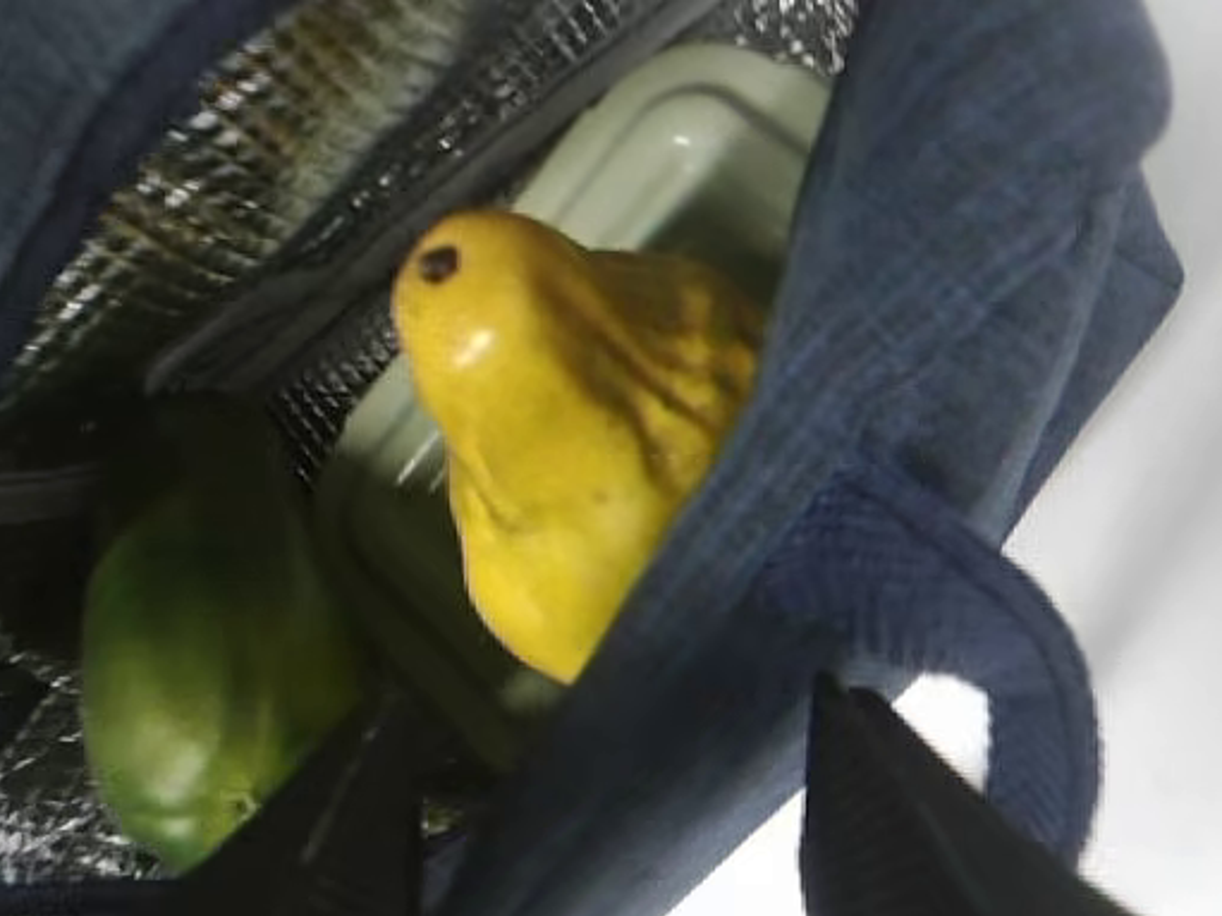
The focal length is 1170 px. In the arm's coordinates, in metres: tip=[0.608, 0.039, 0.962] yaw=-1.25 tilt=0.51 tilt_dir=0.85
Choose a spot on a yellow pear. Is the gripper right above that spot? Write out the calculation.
Yellow pear: pixel (584, 376)
Spot straight below the gripper: (618, 772)
Offset right in the image ≈ -0.009 m
Offset up in the image ≈ 0.045 m
Image right, in the arm's axes = (cos(yaw), sin(yaw)) = (cos(-1.25), sin(-1.25)) = (0.315, -0.949)
Image up, in the arm's axes = (-sin(yaw), cos(yaw)) = (0.949, 0.315)
Move = offset right × image right + offset up × image up = -0.009 × (0.315, -0.949) + 0.045 × (0.949, 0.315) = (0.040, 0.023) m
Goal = tip + move = (0.608, 0.039) + (0.040, 0.023) = (0.648, 0.062) m
Distance to move = √(0.040² + 0.023²) = 0.046 m
Lined up (within 0.02 m)? 0.046 ≥ 0.02, so no
